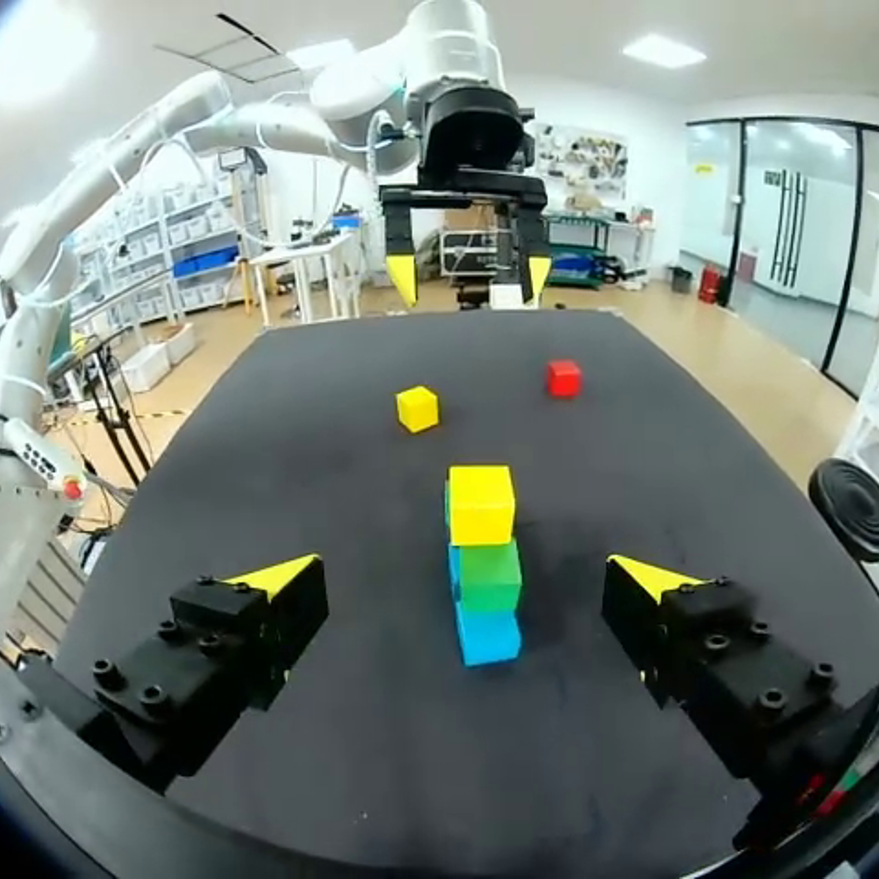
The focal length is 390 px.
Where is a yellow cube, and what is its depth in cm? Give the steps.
Location: (480, 489)
Edge pixels: (482, 466), (482, 544)
Size in the image = 544 - 466 = 78 px
Actual size ≈ 4.0 cm
Depth = focal length × actual size / size in the image = 390 × 4.0 / 78 = 20.0 cm
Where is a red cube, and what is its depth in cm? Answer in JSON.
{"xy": [563, 370], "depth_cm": 42.6}
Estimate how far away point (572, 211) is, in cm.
385.8
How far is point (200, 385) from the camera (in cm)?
213.2
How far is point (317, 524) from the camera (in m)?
0.273
